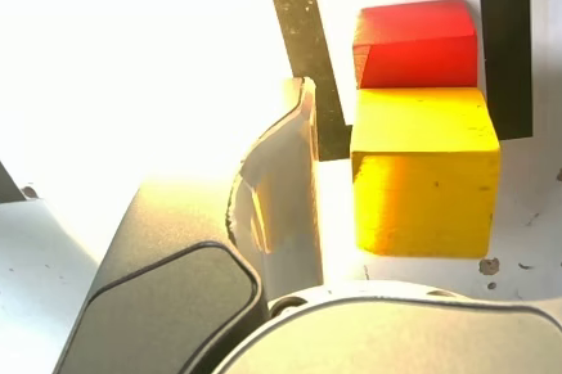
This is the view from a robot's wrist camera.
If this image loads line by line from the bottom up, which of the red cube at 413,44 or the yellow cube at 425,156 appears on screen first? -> the yellow cube
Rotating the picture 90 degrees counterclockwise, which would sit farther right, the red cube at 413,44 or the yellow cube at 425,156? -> the yellow cube
